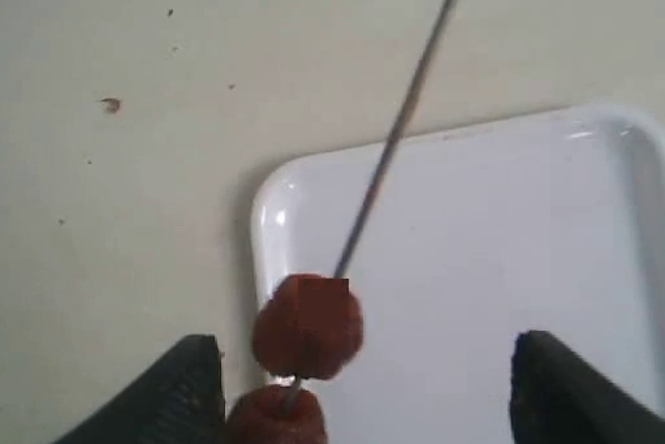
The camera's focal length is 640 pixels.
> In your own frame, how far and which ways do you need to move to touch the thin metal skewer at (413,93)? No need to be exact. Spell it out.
three centimetres to the right, then one centimetre up, then twenty-one centimetres forward
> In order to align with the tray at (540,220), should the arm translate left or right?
right
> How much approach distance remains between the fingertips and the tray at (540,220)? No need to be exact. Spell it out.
seventeen centimetres
